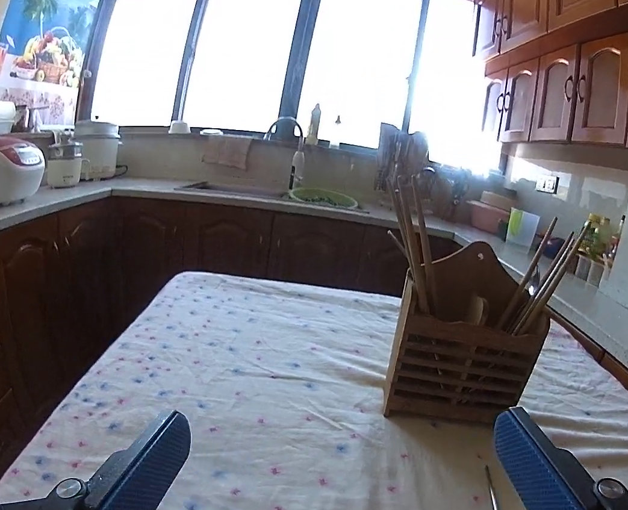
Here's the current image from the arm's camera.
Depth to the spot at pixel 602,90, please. 0.871m
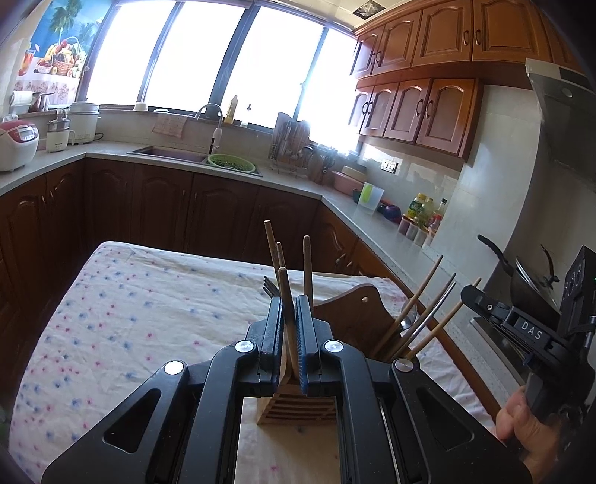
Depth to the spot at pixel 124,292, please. 0.312m
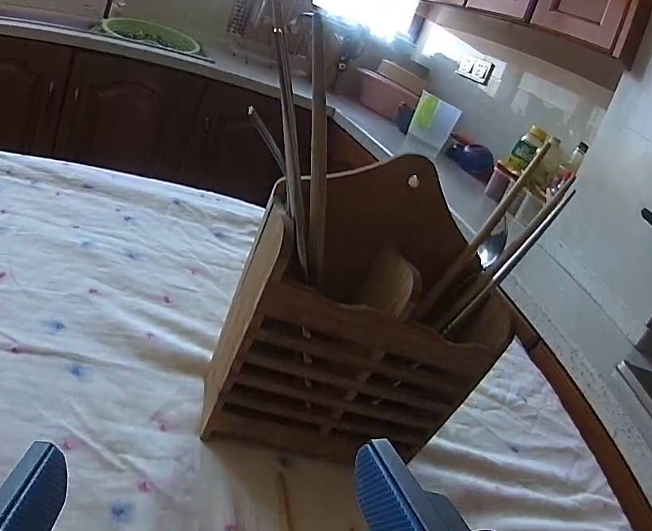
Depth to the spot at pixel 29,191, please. 0.404m
